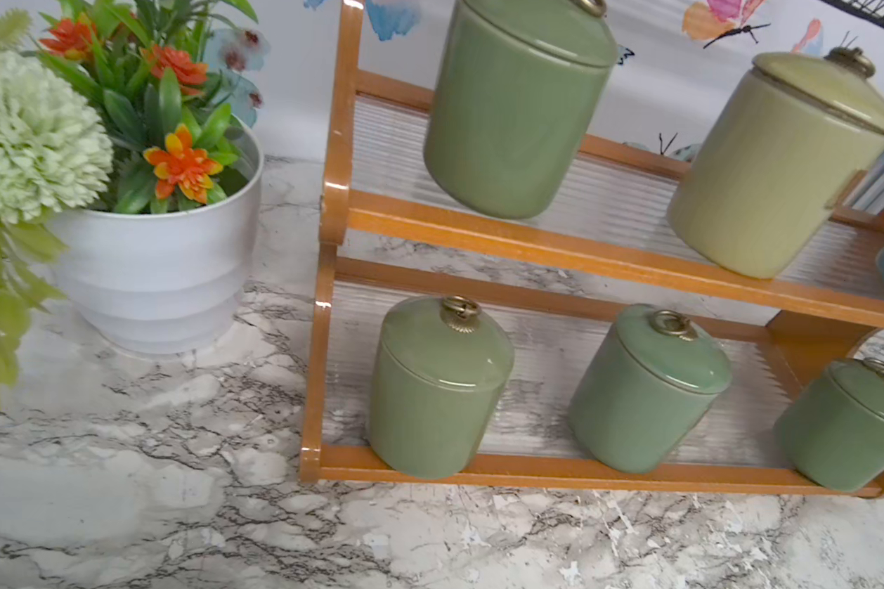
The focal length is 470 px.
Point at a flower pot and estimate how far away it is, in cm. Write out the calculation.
Location: (151, 275)
Edge pixels: (76, 307), (257, 220)
Apparent span = √((257 − 76)² + (307 − 220)²) = 201 px
Actual span ≈ 10.8 cm
Depth = focal length × actual span / apparent span = 470 × 10.8 / 201 = 25.3 cm
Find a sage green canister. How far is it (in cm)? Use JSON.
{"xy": [530, 47], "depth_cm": 18.0}
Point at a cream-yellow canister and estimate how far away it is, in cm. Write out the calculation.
Location: (802, 129)
Edge pixels: (725, 107), (837, 199)
Apparent span = √((837 − 725)² + (199 − 107)²) = 145 px
Actual span ≈ 7.1 cm
Depth = focal length × actual span / apparent span = 470 × 7.1 / 145 = 23.0 cm
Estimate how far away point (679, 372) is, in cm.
28.3
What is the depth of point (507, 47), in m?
0.181
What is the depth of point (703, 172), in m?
0.264
